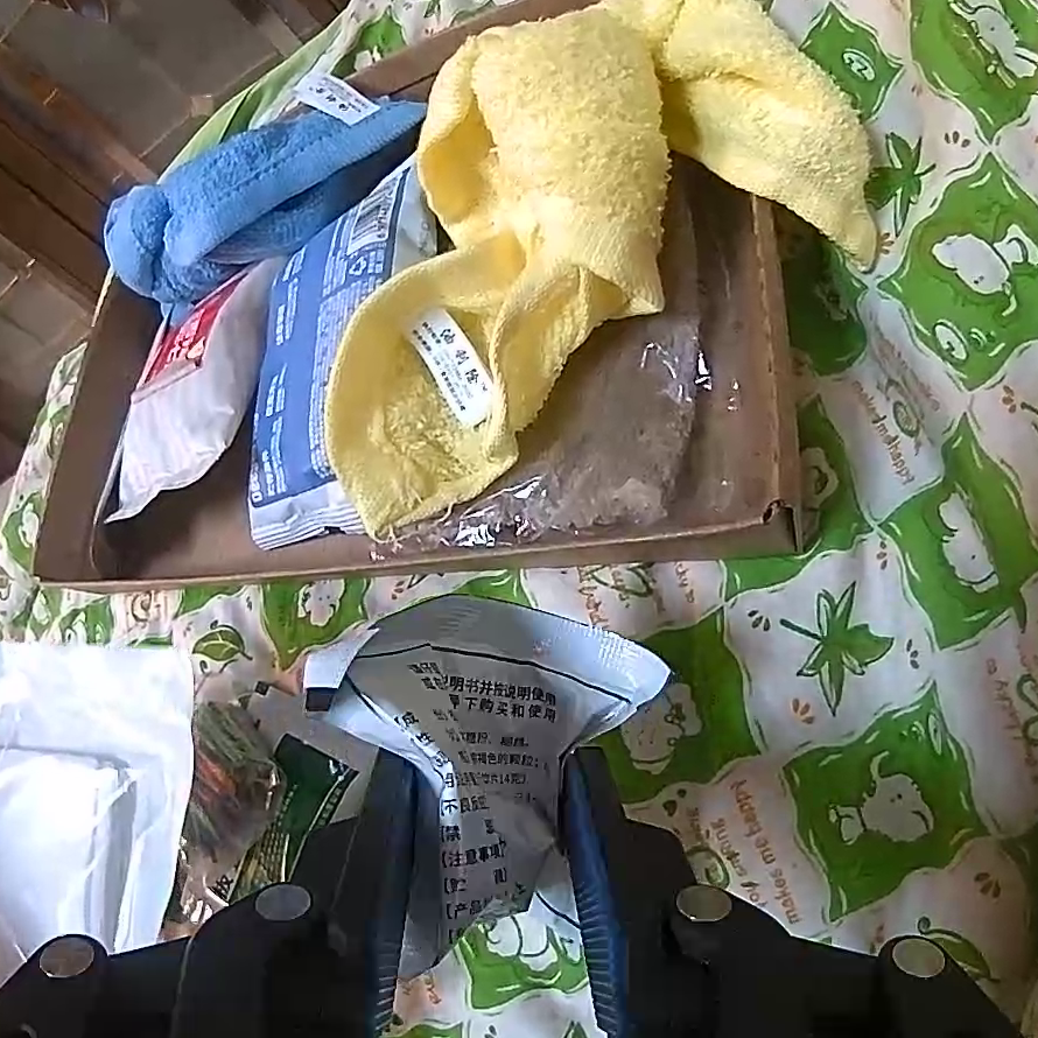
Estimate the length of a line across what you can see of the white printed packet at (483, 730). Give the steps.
Real size ≈ 4.8 cm
Endpoints: (415, 604), (553, 858)
Size in pixels = sqrt((553 - 415)^2 + (858 - 604)^2) = 289 px
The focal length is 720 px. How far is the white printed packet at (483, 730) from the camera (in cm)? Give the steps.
Distance from the camera = focal length * real size / size in pixels = 720 * 4.8 / 289 = 12.0 cm
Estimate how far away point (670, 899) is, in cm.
7.8
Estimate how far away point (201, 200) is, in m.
0.227
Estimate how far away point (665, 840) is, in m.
0.089
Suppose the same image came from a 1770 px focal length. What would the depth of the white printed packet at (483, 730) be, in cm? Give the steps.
Distance from the camera = focal length * real size / size in pixels = 1770 * 4.8 / 289 = 29.4 cm
